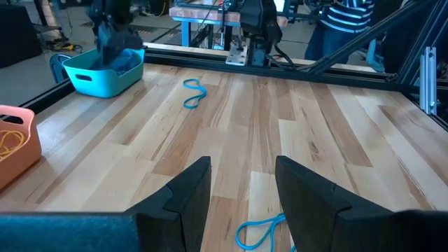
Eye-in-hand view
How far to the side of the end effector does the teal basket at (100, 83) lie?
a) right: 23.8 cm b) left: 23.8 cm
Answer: b) left: 23.8 cm
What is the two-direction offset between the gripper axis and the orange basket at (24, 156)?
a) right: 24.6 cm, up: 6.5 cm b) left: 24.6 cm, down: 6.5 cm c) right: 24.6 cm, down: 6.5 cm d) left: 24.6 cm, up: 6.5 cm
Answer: b) left: 24.6 cm, down: 6.5 cm
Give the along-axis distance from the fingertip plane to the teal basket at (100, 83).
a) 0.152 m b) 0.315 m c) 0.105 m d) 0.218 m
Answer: b) 0.315 m
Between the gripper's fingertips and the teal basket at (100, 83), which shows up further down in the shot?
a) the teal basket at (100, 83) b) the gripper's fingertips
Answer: b) the gripper's fingertips
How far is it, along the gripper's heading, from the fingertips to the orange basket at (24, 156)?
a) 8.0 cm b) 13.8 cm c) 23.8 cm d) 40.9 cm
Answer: b) 13.8 cm
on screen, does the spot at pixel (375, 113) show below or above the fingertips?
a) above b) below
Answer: a) above
